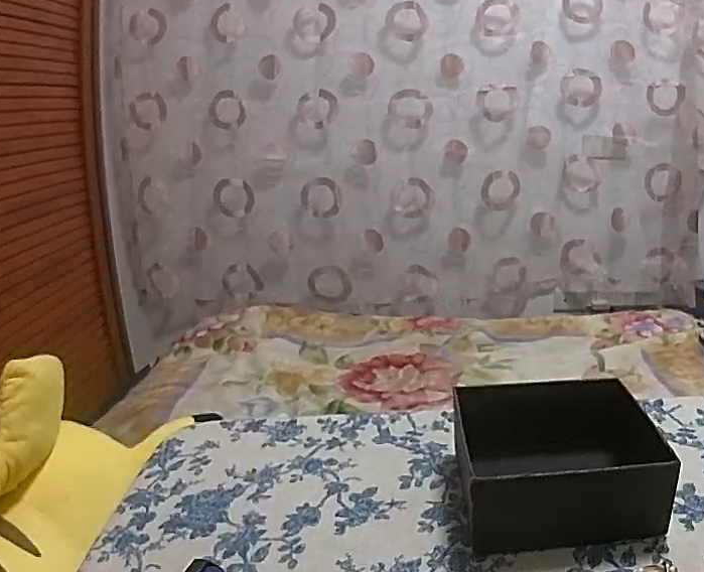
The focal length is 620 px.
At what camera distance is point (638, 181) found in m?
2.11

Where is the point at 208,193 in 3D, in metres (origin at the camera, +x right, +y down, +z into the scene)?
(-0.542, -0.352, 2.276)

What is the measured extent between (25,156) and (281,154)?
125.0 centimetres

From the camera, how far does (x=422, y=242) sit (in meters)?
2.26

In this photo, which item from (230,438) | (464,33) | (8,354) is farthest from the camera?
(464,33)

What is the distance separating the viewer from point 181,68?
7.114ft

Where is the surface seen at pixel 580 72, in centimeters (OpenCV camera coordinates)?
(78.5, -80.6, 206.0)

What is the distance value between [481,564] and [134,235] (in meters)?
2.24

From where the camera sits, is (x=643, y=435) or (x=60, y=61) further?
(x=60, y=61)

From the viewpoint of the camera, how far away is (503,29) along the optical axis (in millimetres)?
2061

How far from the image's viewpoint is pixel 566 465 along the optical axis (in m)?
0.42

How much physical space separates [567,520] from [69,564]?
1.642 ft

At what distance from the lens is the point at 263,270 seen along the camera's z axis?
232.7 cm

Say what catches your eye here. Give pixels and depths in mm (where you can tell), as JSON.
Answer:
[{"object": "box", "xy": [566, 468]}, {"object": "floral blanket", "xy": [425, 347], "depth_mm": 1452}]

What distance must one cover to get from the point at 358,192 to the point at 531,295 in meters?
0.76

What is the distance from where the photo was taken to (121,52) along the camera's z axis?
2.16 metres

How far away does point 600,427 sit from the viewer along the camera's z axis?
1.441ft

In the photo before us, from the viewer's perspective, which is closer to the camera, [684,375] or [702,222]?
[684,375]
